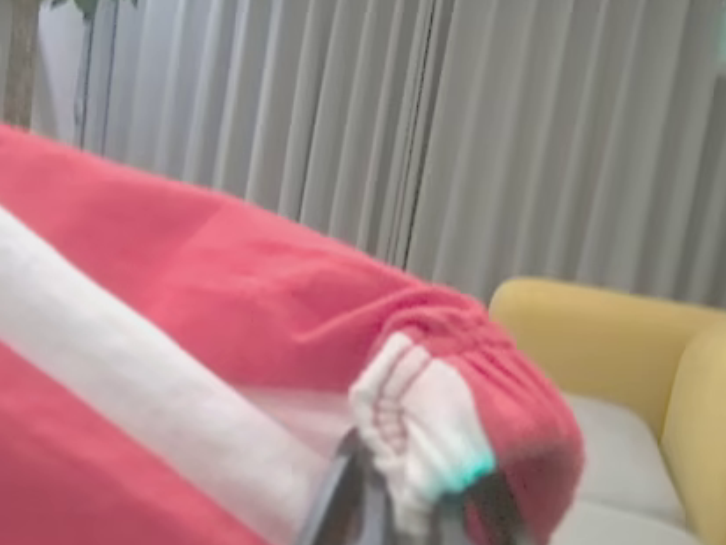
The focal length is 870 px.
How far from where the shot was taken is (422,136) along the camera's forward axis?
369.9cm

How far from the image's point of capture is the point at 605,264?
137.70 inches

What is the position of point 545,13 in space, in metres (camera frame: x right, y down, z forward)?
(0.739, -1.034, 3.595)

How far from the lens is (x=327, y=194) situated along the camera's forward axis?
3797 millimetres

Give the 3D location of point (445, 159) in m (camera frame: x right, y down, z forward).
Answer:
(0.346, -0.463, 3.671)

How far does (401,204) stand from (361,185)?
195mm

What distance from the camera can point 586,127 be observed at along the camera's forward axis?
3.536m

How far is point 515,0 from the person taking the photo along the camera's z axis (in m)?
3.628

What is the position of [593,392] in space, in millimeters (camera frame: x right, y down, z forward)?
(703, 368, 2588)

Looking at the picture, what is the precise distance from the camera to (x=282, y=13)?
152.29 inches

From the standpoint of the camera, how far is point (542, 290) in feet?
8.996

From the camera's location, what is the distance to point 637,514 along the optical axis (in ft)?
4.518

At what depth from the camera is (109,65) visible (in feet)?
13.280
